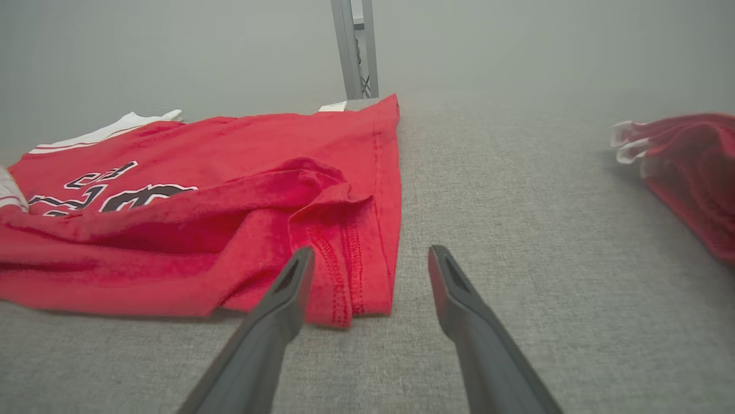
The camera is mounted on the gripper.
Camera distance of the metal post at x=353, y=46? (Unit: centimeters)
55.5
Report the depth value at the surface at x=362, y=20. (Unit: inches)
20.8
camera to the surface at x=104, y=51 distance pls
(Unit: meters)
0.557
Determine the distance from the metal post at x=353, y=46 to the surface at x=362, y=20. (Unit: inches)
1.8
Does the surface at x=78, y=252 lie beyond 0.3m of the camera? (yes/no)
no
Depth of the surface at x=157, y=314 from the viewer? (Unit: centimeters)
13.3
